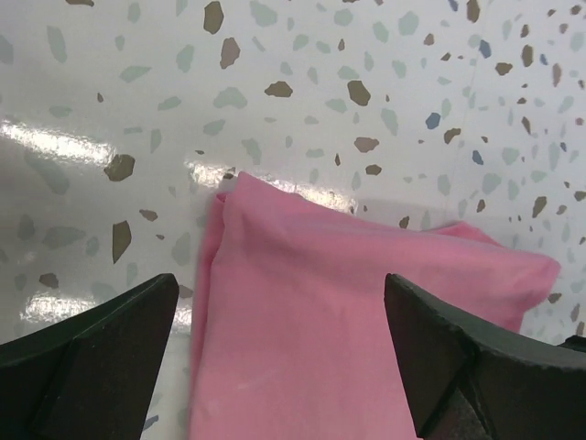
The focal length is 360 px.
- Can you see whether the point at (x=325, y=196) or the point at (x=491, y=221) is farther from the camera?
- The point at (x=491, y=221).
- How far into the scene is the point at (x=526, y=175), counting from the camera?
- Approx. 33.2 cm.
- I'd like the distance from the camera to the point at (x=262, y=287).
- Approx. 24.1 cm.
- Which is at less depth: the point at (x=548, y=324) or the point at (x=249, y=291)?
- The point at (x=249, y=291).
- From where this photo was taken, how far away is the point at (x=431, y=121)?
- Approx. 29.0 cm.
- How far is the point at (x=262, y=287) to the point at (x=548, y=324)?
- Approx. 31.5 cm.
